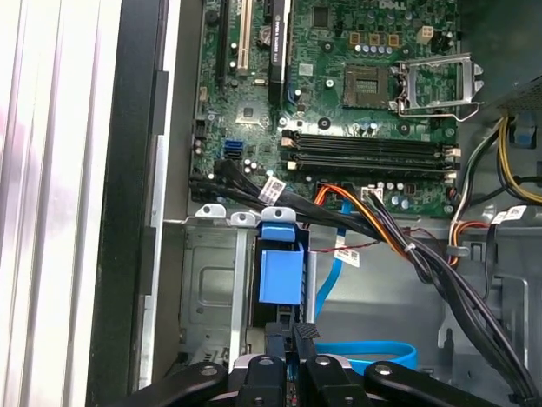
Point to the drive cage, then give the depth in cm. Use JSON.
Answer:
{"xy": [212, 290], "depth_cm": 32.3}

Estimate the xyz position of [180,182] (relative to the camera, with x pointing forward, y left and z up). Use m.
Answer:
(0.278, 0.073, 0.017)

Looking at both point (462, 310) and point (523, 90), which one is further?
point (523, 90)

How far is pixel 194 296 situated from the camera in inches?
12.67

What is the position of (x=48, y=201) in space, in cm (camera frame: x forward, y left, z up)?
(33.1, 21.8, 0.2)

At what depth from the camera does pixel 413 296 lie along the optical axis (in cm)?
32.9

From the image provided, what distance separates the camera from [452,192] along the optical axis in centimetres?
30.6

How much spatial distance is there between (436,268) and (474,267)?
0.136 ft

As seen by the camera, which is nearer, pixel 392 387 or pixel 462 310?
pixel 392 387

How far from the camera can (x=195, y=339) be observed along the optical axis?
0.318m

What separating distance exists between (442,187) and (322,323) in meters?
0.169

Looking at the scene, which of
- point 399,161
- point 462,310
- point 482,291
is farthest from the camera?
point 399,161

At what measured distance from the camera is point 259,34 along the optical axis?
32.3cm

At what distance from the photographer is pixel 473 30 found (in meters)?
0.320

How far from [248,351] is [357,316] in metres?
0.181

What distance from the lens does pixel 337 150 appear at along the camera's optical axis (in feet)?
1.023

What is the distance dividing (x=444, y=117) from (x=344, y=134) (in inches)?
3.70

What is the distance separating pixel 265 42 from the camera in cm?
32.1
